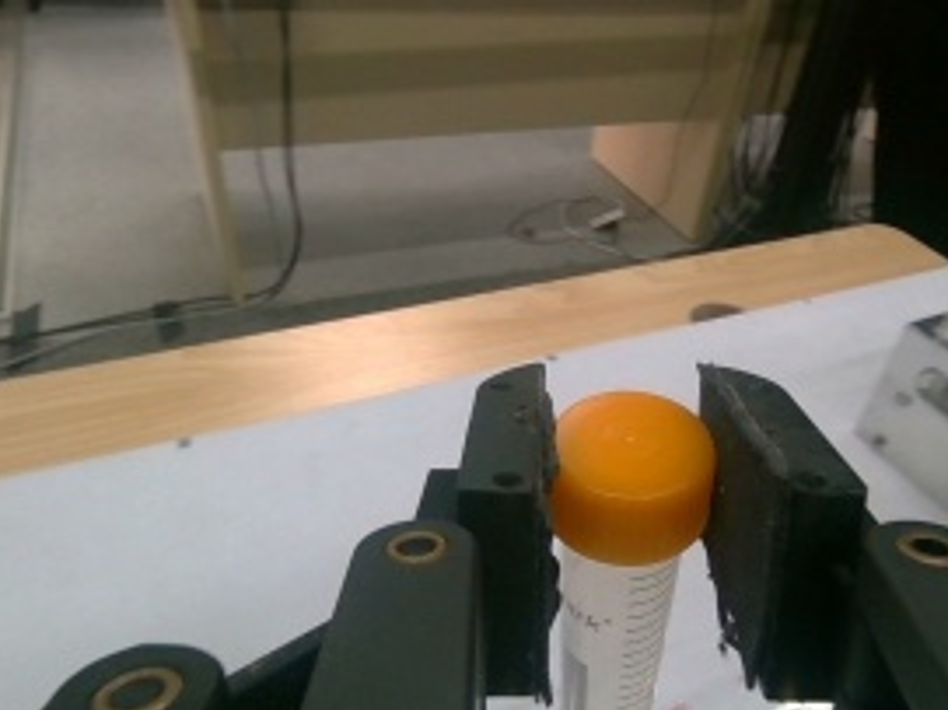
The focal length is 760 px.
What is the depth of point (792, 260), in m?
0.604
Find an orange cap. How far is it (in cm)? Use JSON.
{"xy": [631, 473], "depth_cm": 8.7}
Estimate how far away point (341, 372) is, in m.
0.442
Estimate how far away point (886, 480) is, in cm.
39.2
